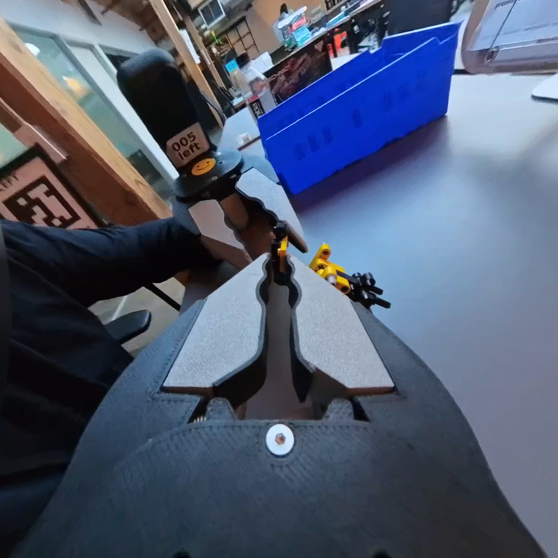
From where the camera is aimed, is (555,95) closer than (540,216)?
No

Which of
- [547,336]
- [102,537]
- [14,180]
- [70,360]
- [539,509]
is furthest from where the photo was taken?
[14,180]

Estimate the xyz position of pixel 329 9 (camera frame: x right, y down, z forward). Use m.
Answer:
(1.050, -5.648, 4.905)

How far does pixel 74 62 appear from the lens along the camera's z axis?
10.607 feet

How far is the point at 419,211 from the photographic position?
0.839 feet

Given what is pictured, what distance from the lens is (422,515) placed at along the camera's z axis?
1.59 inches

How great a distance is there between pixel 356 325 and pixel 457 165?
304 millimetres

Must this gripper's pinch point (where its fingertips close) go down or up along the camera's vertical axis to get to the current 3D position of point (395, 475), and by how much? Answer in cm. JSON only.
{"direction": "down", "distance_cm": 5.2}

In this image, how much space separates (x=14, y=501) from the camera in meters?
0.208

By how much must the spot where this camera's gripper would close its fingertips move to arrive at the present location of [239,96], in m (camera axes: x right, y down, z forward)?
(-0.586, -2.664, 3.286)

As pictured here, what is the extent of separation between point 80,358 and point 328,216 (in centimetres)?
38.5

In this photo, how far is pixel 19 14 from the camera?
262.5 centimetres

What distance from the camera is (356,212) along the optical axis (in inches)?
12.03

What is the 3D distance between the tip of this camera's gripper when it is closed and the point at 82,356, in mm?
331

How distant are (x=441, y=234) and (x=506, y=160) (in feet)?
0.394

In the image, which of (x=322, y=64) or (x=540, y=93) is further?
(x=322, y=64)

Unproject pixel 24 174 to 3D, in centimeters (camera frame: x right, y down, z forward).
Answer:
(-74.2, -30.5, 68.2)

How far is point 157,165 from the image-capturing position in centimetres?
429.0

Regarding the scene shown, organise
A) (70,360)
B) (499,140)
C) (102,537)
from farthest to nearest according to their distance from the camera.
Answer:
(70,360)
(499,140)
(102,537)

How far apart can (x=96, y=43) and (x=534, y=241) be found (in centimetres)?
608.6

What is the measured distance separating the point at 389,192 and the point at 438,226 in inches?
3.66

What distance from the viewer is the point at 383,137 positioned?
37.1 cm

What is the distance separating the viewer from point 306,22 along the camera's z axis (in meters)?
4.728

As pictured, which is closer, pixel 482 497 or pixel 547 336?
pixel 482 497

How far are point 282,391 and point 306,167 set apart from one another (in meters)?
0.339

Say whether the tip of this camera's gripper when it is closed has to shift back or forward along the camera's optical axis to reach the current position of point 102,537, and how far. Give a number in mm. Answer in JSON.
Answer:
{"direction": "back", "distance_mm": 115}

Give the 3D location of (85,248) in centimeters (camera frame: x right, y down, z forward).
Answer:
(-30.3, -4.7, 36.7)
